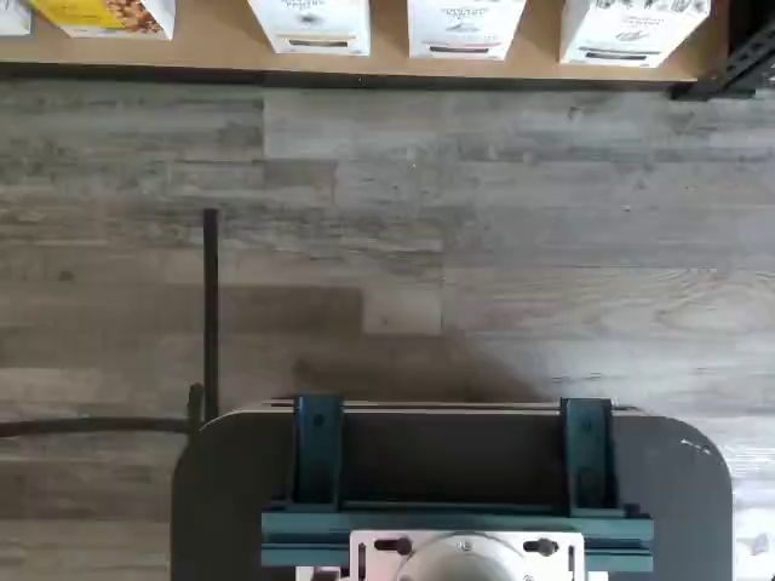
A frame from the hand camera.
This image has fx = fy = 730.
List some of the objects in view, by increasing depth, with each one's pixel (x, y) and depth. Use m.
white box: [624, 33], 0.799 m
white box: [475, 29], 0.814 m

